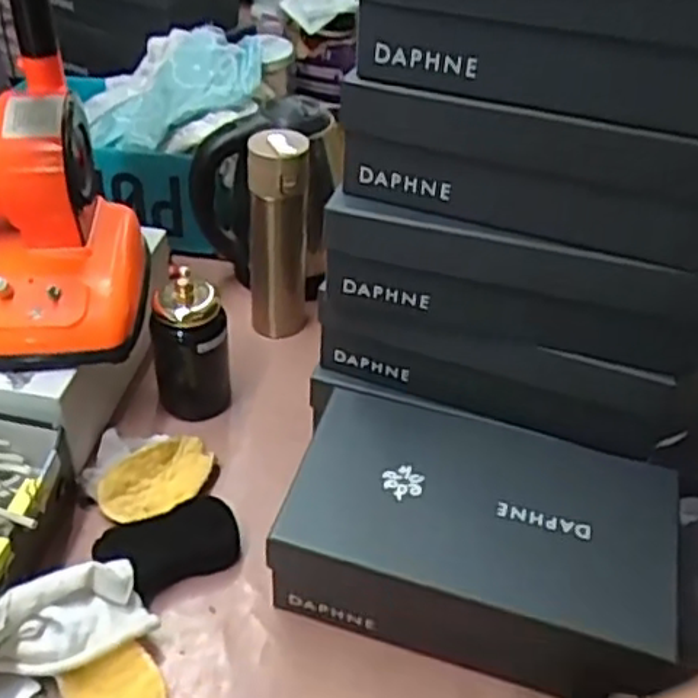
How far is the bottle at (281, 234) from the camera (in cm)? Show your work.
Endpoints: (277, 129), (277, 338)
Physical size ≈ 23.5 cm
Size in the image = 338 − 129 = 209 px
Focal length ≈ 830 px
Depth = focal length × physical size ÷ size in the image = 830 × 23.5 ÷ 209 = 93.3 cm
